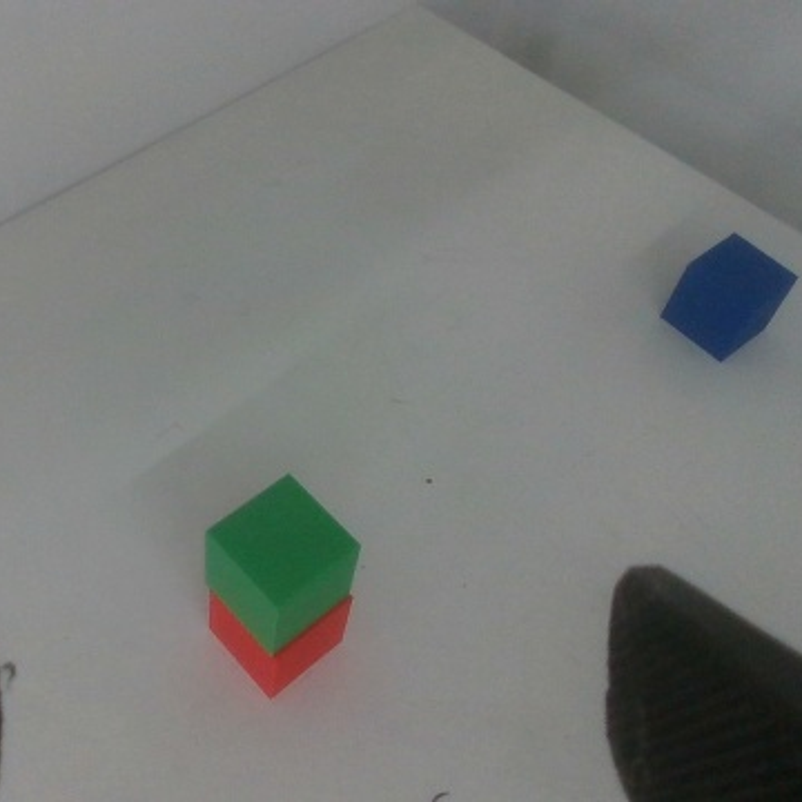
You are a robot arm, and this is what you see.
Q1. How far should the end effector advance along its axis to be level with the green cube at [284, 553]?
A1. About 279 millimeters

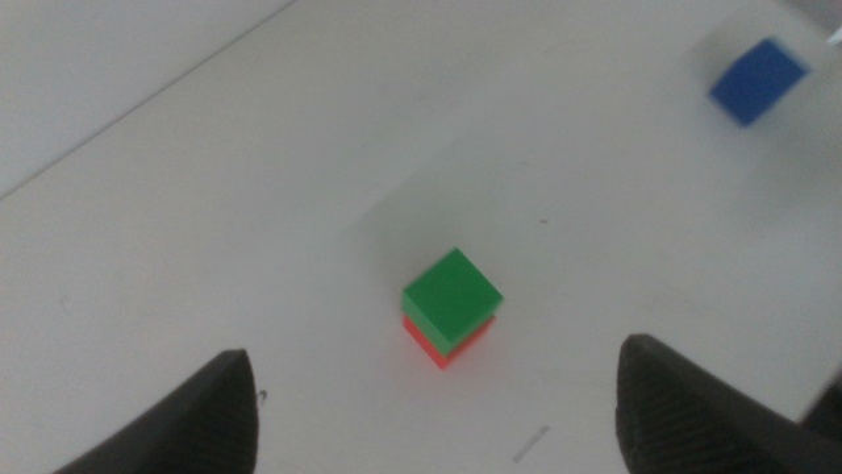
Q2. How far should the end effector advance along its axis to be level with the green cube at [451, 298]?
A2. About 240 millimeters

